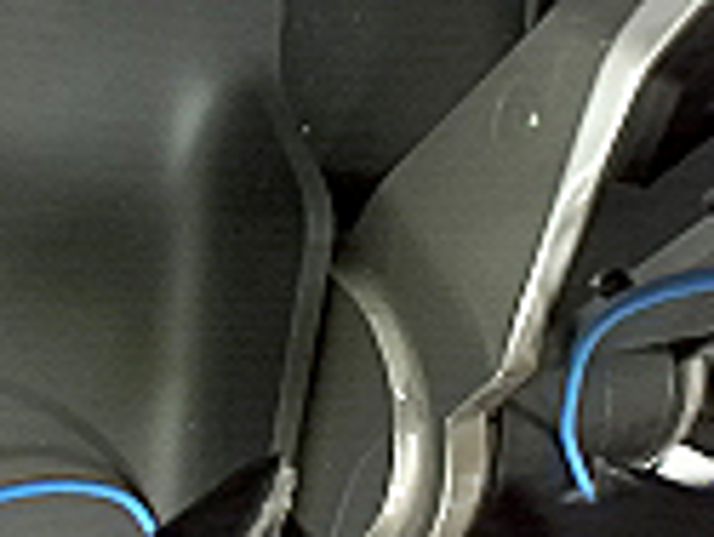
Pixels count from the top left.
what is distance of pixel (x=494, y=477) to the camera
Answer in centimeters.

Looks like 15.7 cm.

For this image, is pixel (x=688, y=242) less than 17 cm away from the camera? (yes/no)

yes

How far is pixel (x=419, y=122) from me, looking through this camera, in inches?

Depth: 10.7 in.

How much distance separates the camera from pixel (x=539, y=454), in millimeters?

I'd say 166 mm.

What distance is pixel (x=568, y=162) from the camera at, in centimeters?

13.2 cm from the camera.

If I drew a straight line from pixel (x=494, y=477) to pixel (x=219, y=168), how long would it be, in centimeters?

It's about 13.6 cm.

